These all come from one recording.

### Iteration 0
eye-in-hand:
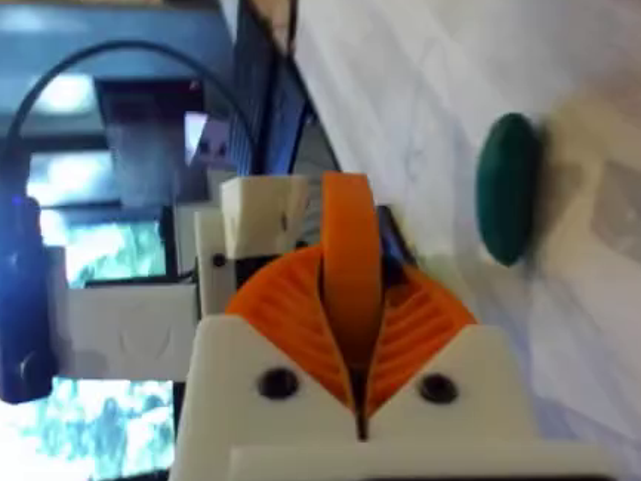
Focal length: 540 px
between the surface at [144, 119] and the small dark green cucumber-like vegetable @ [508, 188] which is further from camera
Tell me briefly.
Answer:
the surface at [144, 119]
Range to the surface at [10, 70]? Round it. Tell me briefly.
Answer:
Maybe 284 centimetres.
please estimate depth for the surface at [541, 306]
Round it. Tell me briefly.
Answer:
It's 32 centimetres away.
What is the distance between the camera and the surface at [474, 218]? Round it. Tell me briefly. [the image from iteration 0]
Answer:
Estimated at 39 centimetres.
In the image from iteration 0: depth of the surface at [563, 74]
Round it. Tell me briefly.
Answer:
The camera is 28 centimetres from the surface at [563, 74].

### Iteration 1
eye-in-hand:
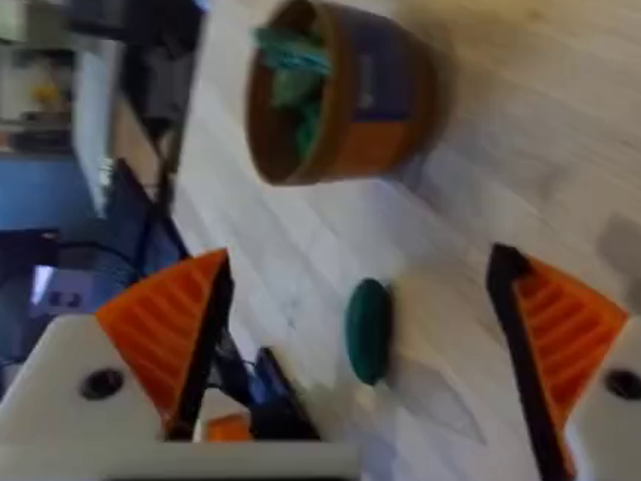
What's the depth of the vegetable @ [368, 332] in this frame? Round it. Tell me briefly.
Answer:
Roughly 44 centimetres from the viewpoint.
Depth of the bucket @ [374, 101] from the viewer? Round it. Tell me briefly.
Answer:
Looks like 36 centimetres.
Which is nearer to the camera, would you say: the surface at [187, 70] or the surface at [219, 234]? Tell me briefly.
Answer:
The surface at [219, 234] is closest.
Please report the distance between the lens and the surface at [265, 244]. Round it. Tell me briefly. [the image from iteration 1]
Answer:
Around 66 centimetres.
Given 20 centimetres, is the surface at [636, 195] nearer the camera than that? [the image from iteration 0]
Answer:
no

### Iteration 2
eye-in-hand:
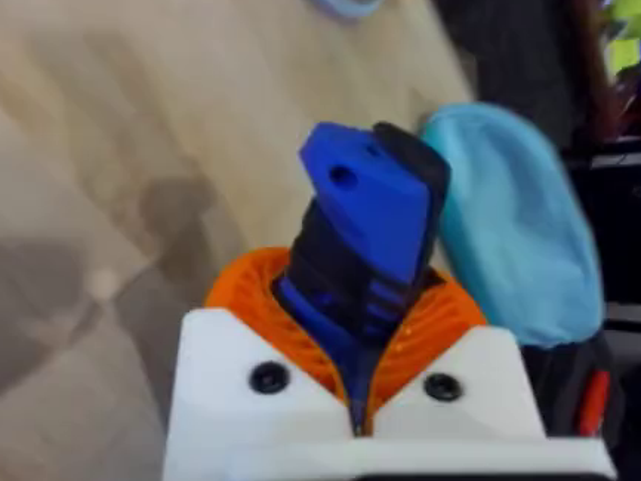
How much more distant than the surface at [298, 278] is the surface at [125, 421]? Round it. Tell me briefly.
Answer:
Roughly 6 centimetres farther from the camera.
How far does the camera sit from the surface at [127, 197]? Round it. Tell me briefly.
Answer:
About 23 centimetres.
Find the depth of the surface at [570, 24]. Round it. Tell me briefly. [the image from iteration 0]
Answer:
27 centimetres.
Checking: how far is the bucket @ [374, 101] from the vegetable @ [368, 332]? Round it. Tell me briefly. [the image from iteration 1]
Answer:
About 19 centimetres.
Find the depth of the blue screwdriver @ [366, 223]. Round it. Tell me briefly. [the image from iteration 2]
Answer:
I'd estimate 16 centimetres.
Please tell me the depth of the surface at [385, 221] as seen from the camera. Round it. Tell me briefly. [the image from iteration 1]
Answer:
The depth is 45 centimetres.
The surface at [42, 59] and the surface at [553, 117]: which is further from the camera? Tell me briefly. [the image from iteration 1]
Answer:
The surface at [42, 59] is farther.
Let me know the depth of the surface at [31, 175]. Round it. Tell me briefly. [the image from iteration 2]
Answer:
The depth is 21 centimetres.
